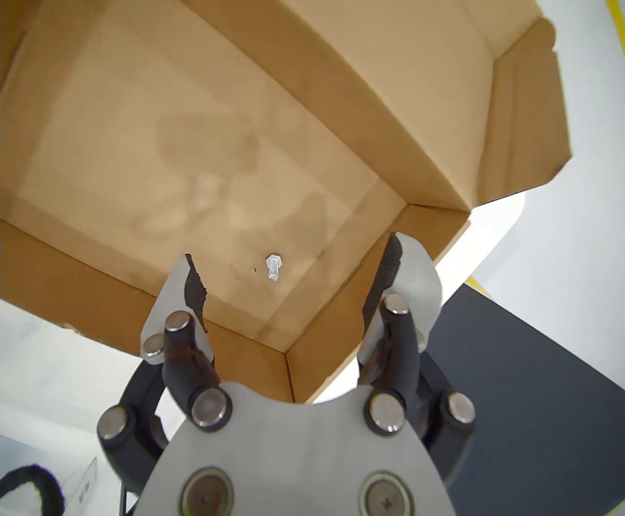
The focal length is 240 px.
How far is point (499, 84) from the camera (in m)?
0.199
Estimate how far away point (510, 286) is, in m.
1.354
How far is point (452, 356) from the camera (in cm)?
67.4
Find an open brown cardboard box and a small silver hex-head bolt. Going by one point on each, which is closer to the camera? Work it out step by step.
Open brown cardboard box: at (147, 122), depth ≈ 16.1 cm
Small silver hex-head bolt: at (273, 268), depth ≈ 20.9 cm
Depths: 16.1 < 20.9
Closer to the camera: open brown cardboard box
